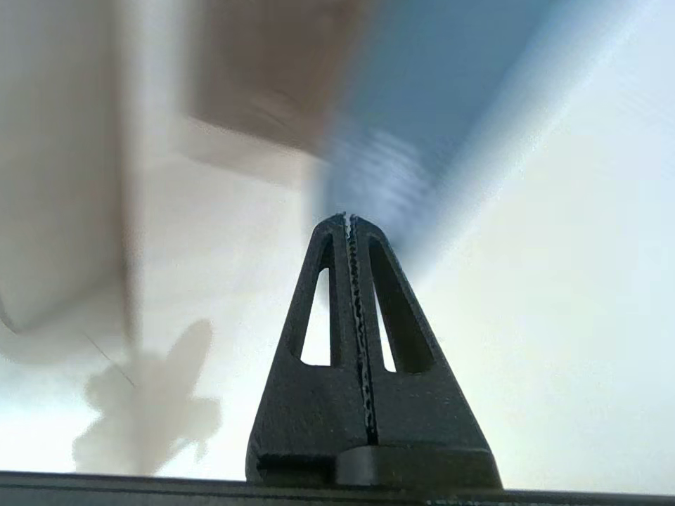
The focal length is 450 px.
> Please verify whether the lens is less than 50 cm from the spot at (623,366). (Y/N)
Y
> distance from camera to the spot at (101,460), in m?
0.804
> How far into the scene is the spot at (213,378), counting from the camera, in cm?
43.0
